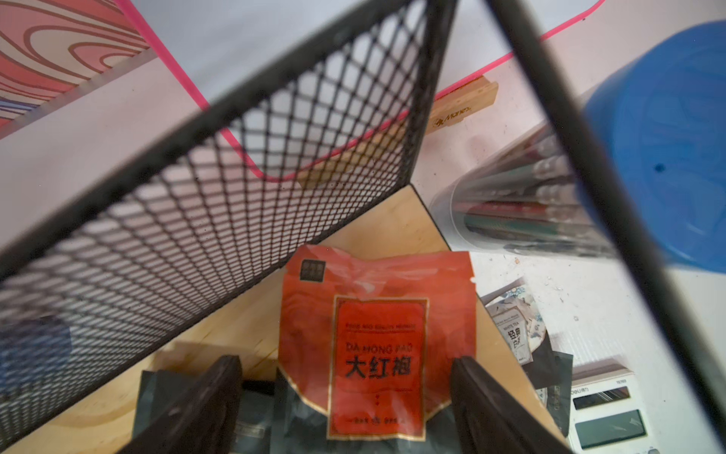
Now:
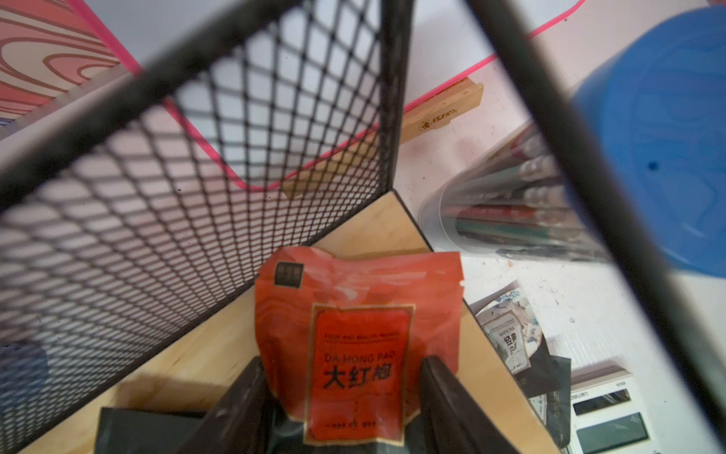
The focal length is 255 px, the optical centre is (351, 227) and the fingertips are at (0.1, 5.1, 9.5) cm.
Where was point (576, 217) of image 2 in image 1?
[585, 213]
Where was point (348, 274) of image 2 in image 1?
[366, 271]
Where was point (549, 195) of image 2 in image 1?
[560, 193]
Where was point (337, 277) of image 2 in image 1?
[356, 273]
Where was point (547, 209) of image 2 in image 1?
[558, 206]
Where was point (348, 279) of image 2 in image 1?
[366, 274]
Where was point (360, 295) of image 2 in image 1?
[378, 288]
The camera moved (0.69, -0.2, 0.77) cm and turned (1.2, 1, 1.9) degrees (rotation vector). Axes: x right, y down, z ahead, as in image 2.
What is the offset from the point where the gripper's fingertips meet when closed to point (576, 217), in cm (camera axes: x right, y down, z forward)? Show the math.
Match in image 1: (585, 213)
Lens distortion: small
With the camera's turn undone = (585, 213) rotated by (-1.2, -1, -1.9) degrees = (576, 211)
Disparity in y = 211 - 217 = -6 px, too small to triangulate
Depth ≈ 8.1 cm
Right of the camera = (x - centre x) × depth / focal length = (576 - 351) × 8.1 / 255 = 7.1 cm
Down from the camera = (y - centre y) × depth / focal length = (217 - 227) × 8.1 / 255 = -0.3 cm
From the fingertips = (right, down, depth) - fingertips = (7.1, -0.3, 8.1) - (0.1, 5.1, 9.5) = (7.0, -5.4, -1.4) cm
Would the fingertips close on that exact spot? no
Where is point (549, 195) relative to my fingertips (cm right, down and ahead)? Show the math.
Match in image 1: (560, 193)
Lens distortion: small
With the camera's turn undone = (560, 193) rotated by (-1.2, -1, -1.9) degrees = (551, 192)
Disparity in y = 192 - 195 = -3 px, too small to triangulate
Depth ≈ 8.8 cm
Right of the camera = (x - centre x) × depth / focal length = (549 - 351) × 8.8 / 255 = 6.8 cm
Down from the camera = (y - centre y) × depth / focal length = (195 - 227) × 8.8 / 255 = -1.1 cm
From the fingertips = (right, down, depth) - fingertips = (6.8, -1.1, 8.8) - (0.1, 5.1, 9.5) = (6.7, -6.2, -0.7) cm
Would the fingertips close on that exact spot? no
